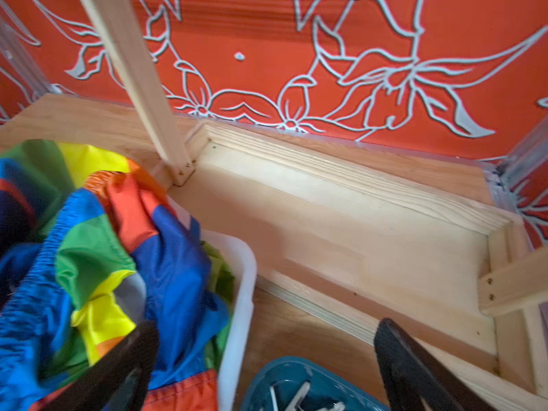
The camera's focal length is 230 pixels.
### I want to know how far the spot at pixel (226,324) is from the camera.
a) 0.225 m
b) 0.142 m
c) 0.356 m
a

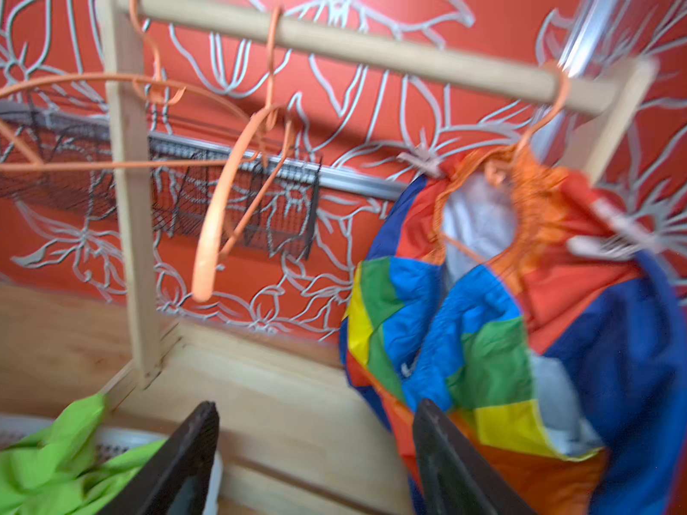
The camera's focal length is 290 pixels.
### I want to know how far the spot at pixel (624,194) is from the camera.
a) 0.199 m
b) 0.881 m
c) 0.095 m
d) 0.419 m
d

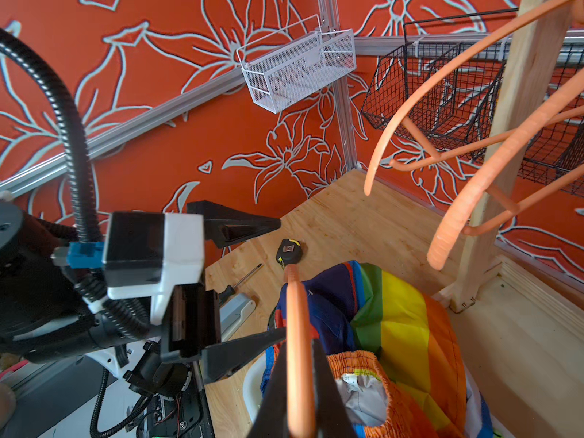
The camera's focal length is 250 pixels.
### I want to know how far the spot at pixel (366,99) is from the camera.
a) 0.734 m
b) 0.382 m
a

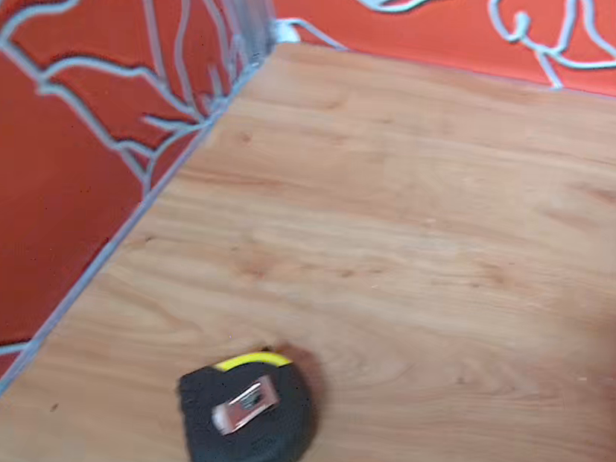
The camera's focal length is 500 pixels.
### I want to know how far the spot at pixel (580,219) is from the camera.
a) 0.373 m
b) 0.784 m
a

